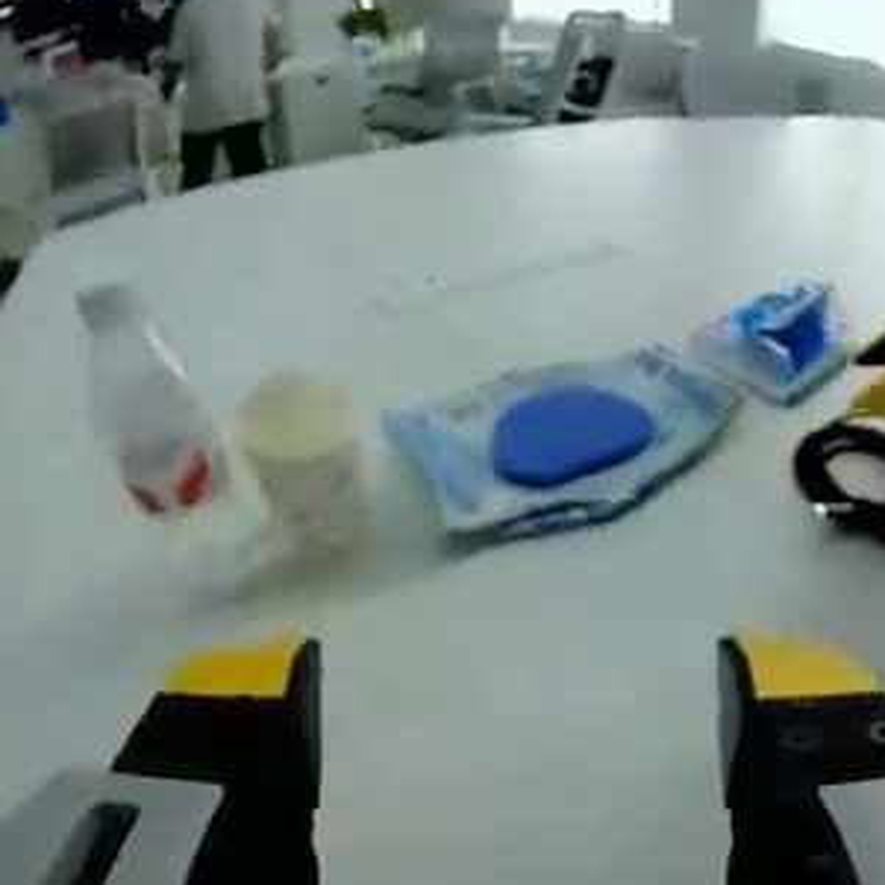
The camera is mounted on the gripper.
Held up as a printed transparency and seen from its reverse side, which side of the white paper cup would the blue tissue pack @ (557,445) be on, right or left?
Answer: left
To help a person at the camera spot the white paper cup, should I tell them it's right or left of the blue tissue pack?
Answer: left
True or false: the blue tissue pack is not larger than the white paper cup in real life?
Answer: false
